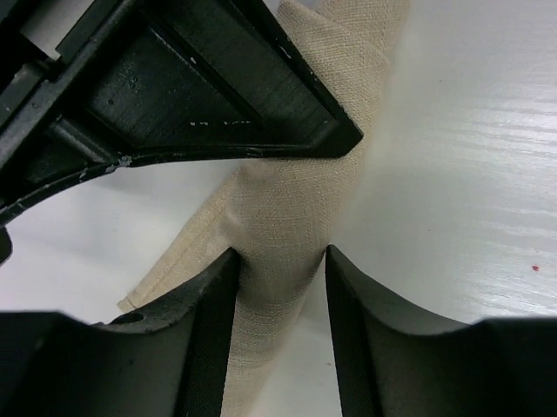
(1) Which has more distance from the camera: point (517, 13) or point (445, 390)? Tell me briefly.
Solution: Point (517, 13), I'd say.
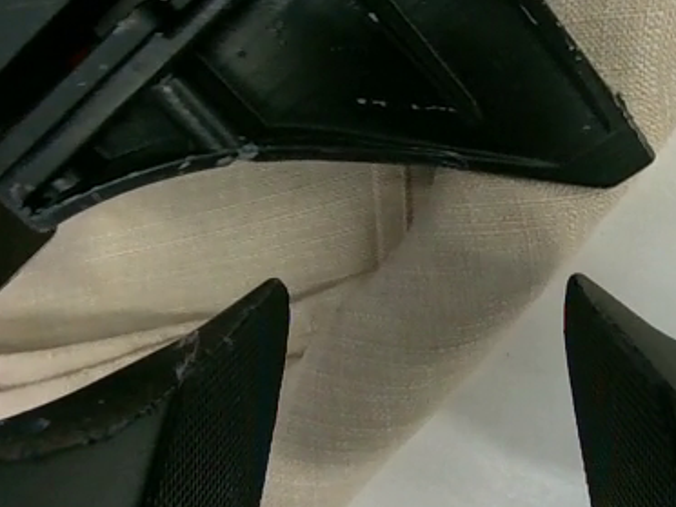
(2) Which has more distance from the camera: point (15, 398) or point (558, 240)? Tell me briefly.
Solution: Point (15, 398), I'd say.
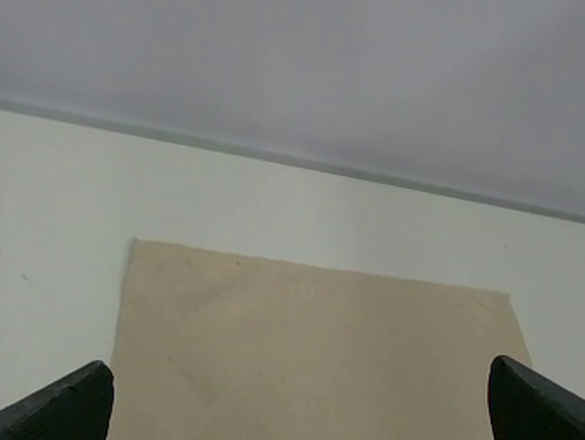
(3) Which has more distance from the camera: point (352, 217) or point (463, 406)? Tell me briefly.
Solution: Point (352, 217), I'd say.
